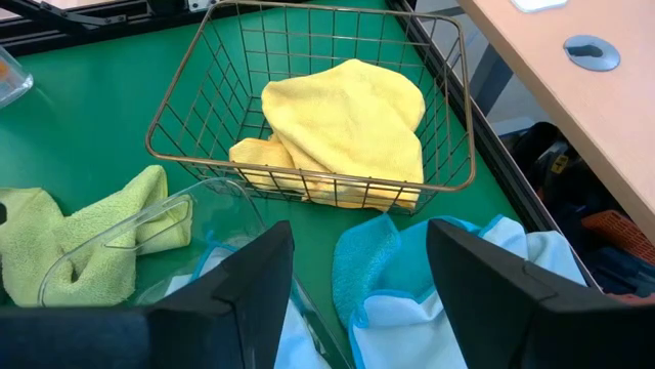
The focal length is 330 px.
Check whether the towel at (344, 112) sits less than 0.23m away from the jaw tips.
Nope
